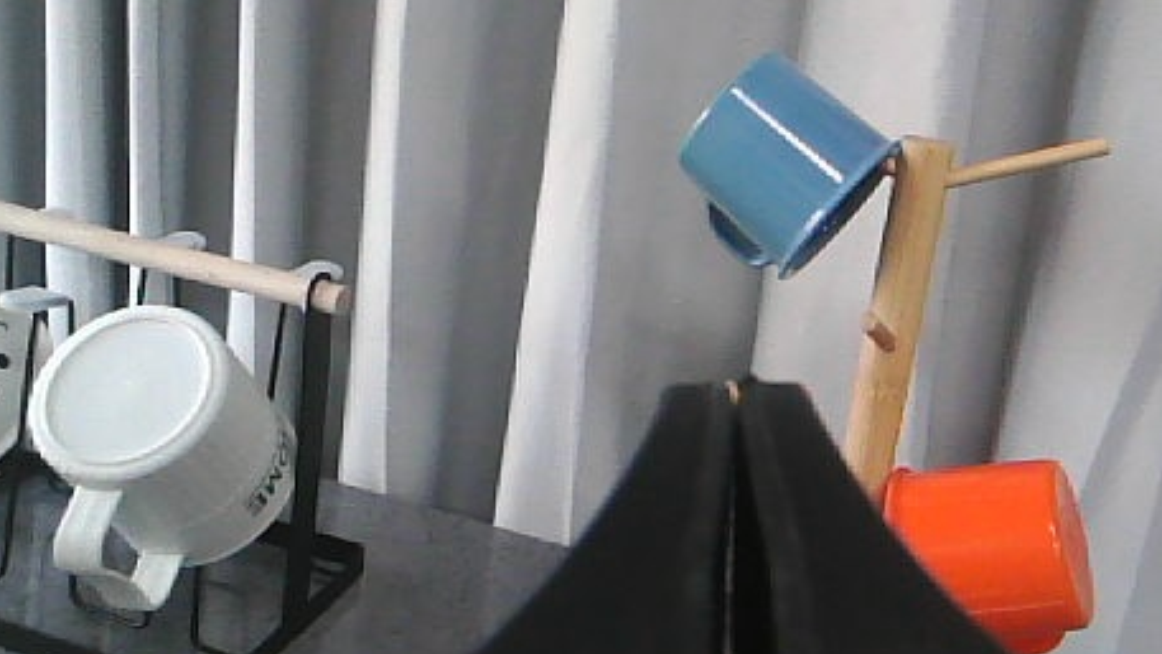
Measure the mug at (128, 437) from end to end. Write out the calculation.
Physical size ≈ 11.7 cm
Endpoints: (58, 349), (223, 556)
Apparent size = √((223 − 58)² + (556 − 349)²) = 265 px
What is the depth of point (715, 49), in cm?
66.8
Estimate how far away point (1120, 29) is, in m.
0.585
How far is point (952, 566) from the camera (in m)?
0.489
